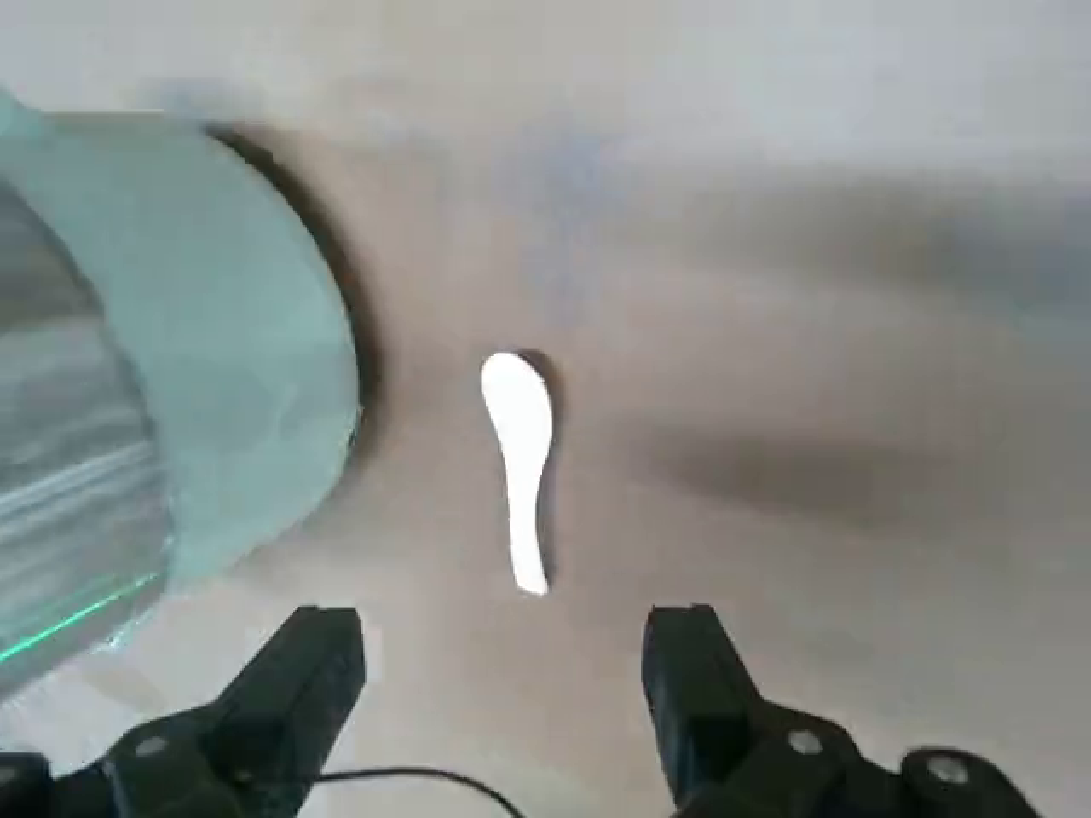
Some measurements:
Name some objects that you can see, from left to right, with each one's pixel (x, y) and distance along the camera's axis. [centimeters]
- light green cup: [229, 319]; 28.1 cm
- white plastic spoon: [517, 399]; 32.8 cm

